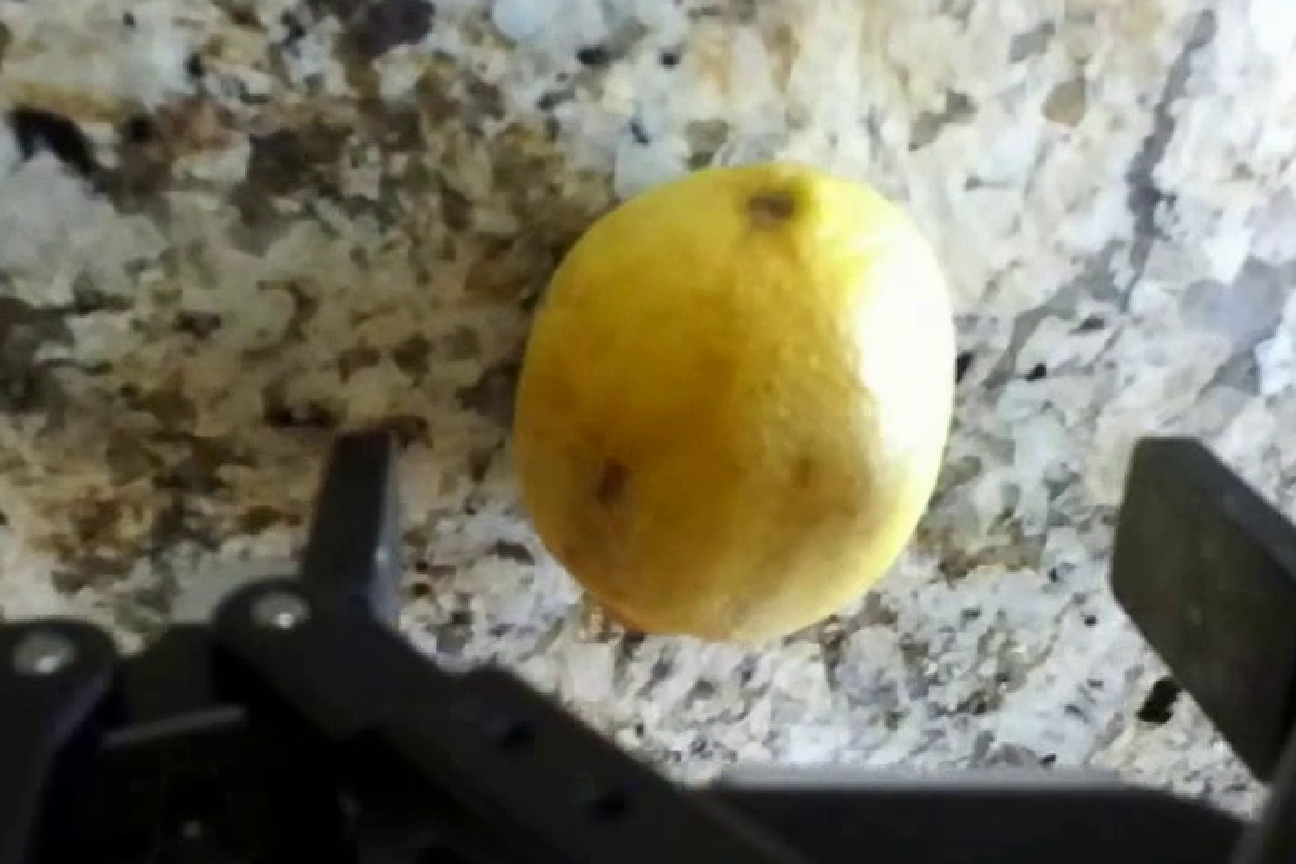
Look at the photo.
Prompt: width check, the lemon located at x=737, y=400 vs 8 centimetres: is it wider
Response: nope

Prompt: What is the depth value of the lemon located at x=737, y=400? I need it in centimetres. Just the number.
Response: 16.2

